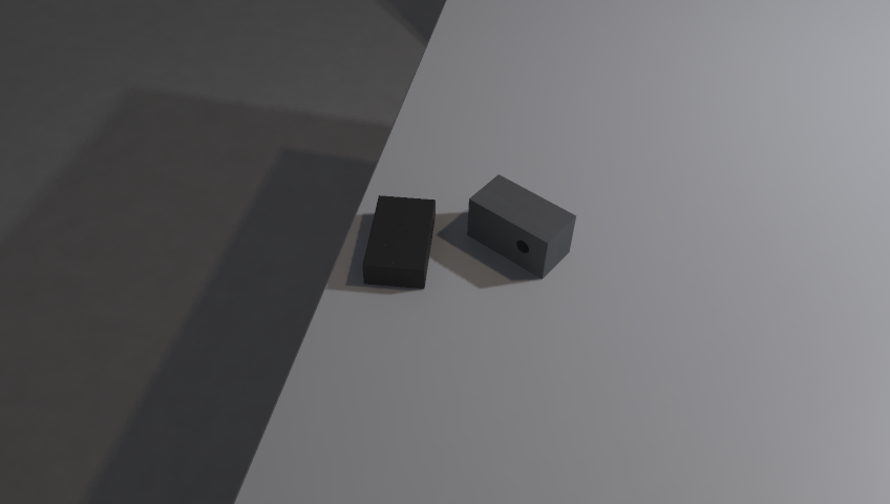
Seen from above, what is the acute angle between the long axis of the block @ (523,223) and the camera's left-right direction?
Around 40 degrees
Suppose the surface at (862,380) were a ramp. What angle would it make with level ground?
Around 0 degrees
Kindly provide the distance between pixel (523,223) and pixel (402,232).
Around 0.114 m
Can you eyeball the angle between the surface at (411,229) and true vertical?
Around 90 degrees
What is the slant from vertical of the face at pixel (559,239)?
Around 1 degree
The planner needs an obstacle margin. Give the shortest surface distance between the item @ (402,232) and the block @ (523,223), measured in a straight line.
Around 0.034 m
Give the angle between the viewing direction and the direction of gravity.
Around 44 degrees
